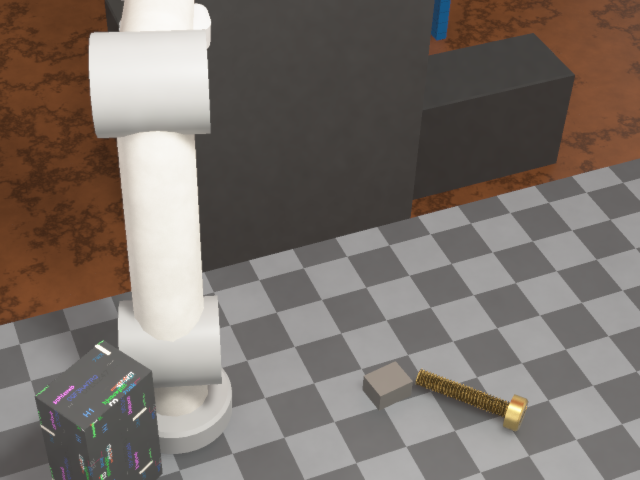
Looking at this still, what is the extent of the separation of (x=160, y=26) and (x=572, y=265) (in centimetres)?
66.0

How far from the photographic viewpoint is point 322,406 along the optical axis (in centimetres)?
128.7

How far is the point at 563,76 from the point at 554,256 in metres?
1.287

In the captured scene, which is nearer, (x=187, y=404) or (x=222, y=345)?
(x=187, y=404)

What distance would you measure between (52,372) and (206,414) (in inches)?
7.99

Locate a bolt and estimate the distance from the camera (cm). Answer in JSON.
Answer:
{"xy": [477, 398], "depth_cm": 126.9}

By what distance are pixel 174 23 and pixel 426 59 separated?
3.585 feet

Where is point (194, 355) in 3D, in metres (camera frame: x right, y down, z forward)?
(-0.125, 0.115, 1.158)

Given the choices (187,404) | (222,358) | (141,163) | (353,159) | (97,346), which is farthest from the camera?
(353,159)

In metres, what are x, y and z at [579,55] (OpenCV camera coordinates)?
(0.722, -0.513, 3.221)

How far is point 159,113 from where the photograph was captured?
39.44 inches

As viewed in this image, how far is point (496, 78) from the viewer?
2655 millimetres

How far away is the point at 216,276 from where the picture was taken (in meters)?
1.432

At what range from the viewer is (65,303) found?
246.5 cm

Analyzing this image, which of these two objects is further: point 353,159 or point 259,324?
point 353,159

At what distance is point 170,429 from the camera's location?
121.3 centimetres

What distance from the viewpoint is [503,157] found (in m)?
2.769

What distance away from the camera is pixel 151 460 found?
3.872ft
